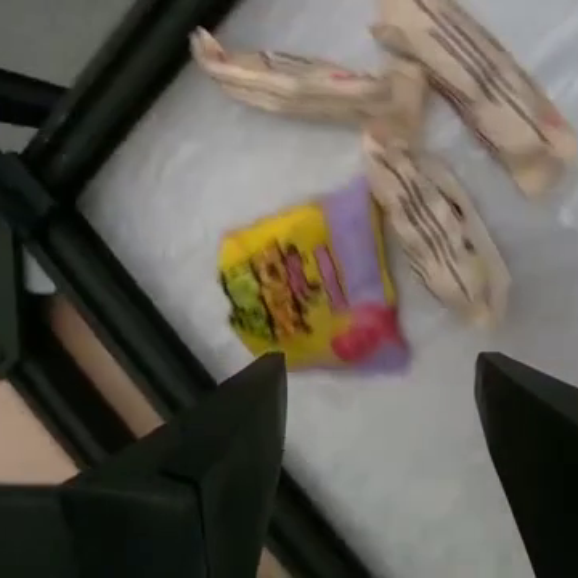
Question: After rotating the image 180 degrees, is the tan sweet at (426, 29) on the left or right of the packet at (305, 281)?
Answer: Left.

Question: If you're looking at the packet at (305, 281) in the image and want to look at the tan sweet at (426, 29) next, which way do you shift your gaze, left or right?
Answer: Right.

